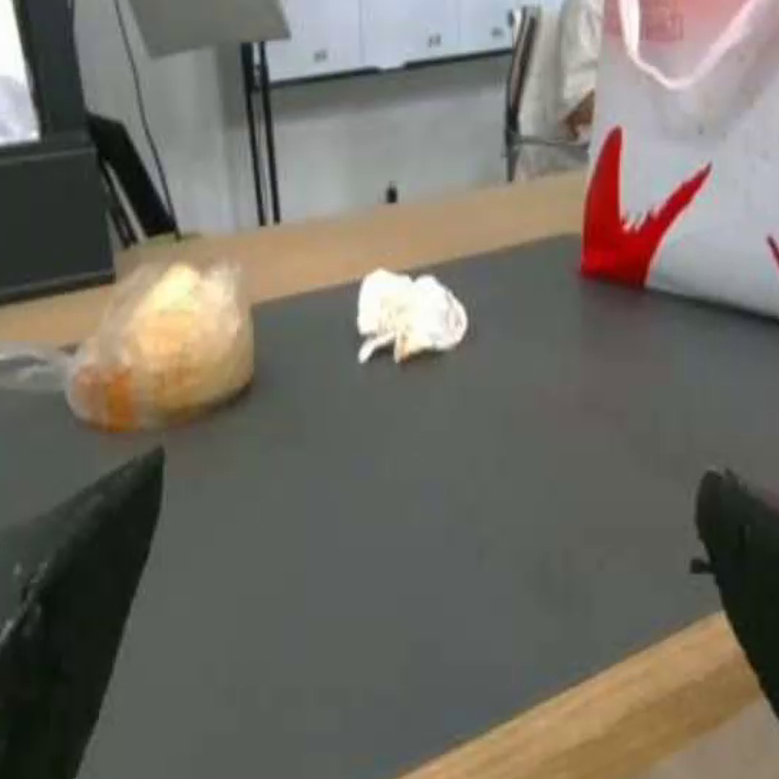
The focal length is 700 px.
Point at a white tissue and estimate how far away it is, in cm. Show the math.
Location: (415, 316)
Endpoints: (357, 317), (464, 313)
Apparent size = √((464 - 357)² + (317 - 313)²) = 107 px
Physical size ≈ 6.7 cm
Depth = focal length × physical size / apparent size = 700 × 6.7 / 107 = 43.8 cm
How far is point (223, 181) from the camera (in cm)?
309.9
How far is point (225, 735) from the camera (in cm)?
20.4
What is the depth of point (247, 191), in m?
3.154
